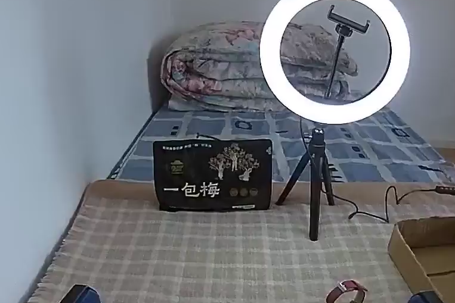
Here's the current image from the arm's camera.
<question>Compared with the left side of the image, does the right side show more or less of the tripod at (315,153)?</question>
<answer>More</answer>
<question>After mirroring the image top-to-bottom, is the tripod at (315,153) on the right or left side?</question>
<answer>Right</answer>
